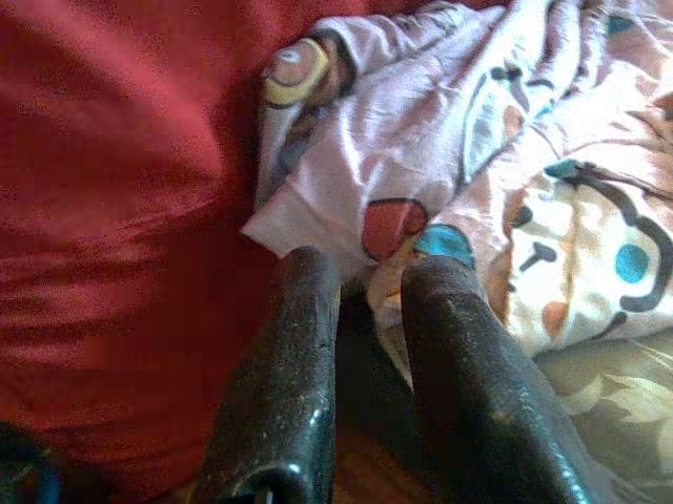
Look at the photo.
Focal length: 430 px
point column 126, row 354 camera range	0.355 meters
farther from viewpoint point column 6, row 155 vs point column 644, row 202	point column 644, row 202
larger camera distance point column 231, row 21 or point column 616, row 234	point column 616, row 234
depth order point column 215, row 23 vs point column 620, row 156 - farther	point column 620, row 156
